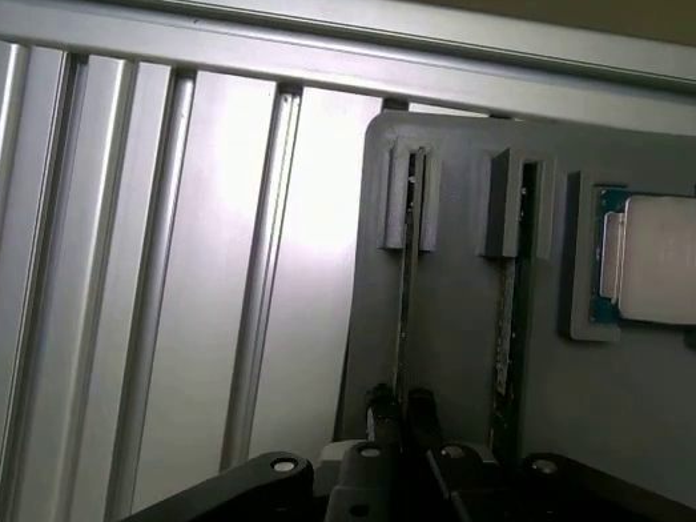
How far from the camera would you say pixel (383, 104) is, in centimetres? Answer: ~19.3cm
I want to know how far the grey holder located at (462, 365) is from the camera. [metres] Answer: ~0.183m
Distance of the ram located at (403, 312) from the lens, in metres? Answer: ~0.175m
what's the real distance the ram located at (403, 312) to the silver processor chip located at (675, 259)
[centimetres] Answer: ~9.1cm
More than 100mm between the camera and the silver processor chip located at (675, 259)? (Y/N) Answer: Y
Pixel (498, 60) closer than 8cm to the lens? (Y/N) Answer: N
